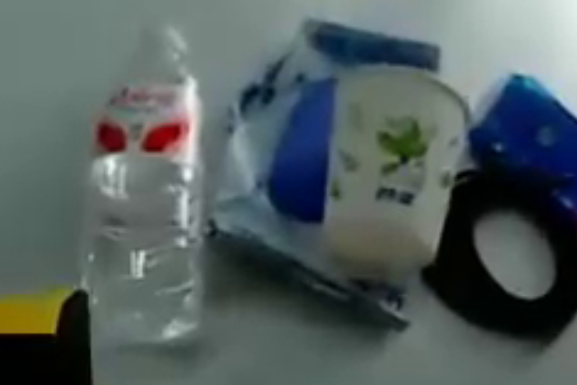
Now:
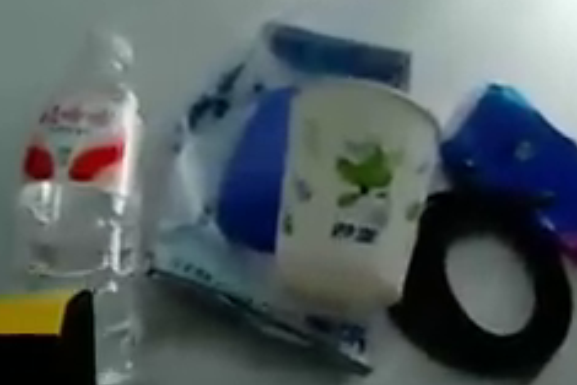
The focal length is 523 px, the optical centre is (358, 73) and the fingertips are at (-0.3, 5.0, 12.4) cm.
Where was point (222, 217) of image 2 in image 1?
[272, 191]
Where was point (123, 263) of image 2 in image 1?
[190, 225]
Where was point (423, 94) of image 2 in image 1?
[452, 81]
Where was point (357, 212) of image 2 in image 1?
[398, 179]
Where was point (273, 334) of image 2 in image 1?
[321, 290]
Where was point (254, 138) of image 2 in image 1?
[298, 123]
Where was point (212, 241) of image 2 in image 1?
[264, 211]
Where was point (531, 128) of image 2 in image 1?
[551, 115]
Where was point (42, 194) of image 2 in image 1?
[108, 170]
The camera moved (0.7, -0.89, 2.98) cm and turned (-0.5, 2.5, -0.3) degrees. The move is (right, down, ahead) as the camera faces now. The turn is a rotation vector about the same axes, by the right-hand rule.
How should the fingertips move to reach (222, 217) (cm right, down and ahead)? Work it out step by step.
Match in image 1: (272, 191)
Lens distortion: too large to triangulate
Depth by eye: about 23.4 cm
Right of the camera: about -6.5 cm
Down from the camera: about 6.8 cm
From the fingertips = (right, down, depth) - fingertips = (-6.5, 6.8, 23.4) - (-0.3, 5.0, 12.4) = (-6.2, 1.8, 11.0) cm
Would closing now pinch that exact spot? no
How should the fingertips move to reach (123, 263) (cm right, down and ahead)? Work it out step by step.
Match in image 1: (190, 225)
Lens distortion: too large to triangulate
Depth by eye: about 17.0 cm
Right of the camera: about -8.7 cm
Down from the camera: about 7.0 cm
From the fingertips = (right, down, depth) - fingertips = (-8.7, 7.0, 17.0) - (-0.3, 5.0, 12.4) = (-8.4, 2.0, 4.6) cm
Would closing now pinch that exact spot? no
